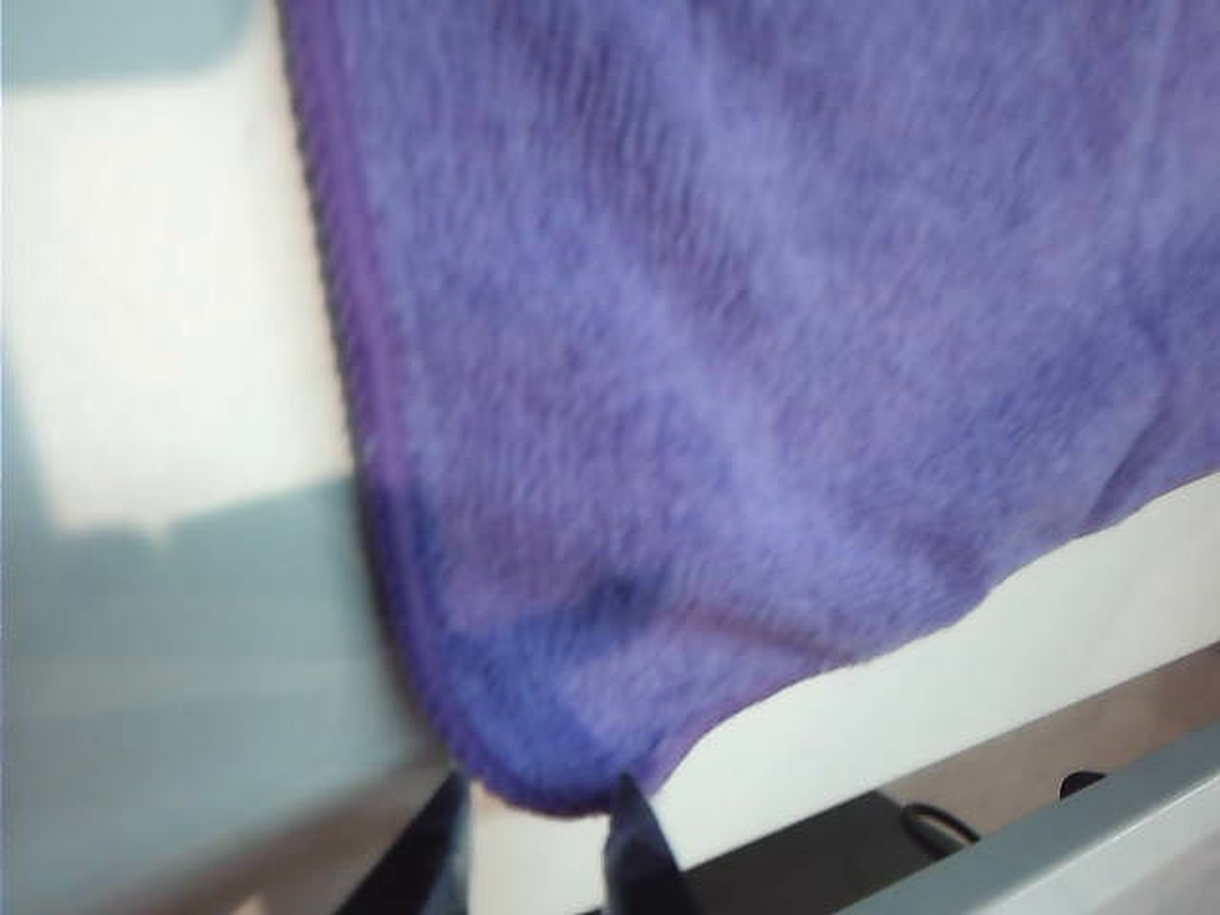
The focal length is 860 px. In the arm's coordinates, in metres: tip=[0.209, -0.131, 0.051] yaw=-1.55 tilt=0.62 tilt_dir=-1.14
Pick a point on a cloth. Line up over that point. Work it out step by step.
Cloth: at (759, 323)
Where the gripper would land: (459, 706)
Gap right in the picture: about 0.046 m
Gap up in the picture: about 0.049 m
Picture right, in the arm's axes = (cos(yaw), sin(yaw)) = (cos(-1.55), sin(-1.55)) = (0.021, -1.000)
Picture up, in the arm's axes = (-sin(yaw), cos(yaw)) = (1.000, 0.021)
Move = gap right * picture right + gap up * picture up = 0.046 * (0.021, -1.000) + 0.049 * (1.000, 0.021) = (0.050, -0.045) m
New position = tip + move = (0.209, -0.131) + (0.050, -0.045) = (0.259, -0.176) m
Distance to move = sqrt(0.050^2 + (-0.045)^2) = 0.067 m
Already lined up (within 0.02 m)? 0.067 >= 0.02, so no
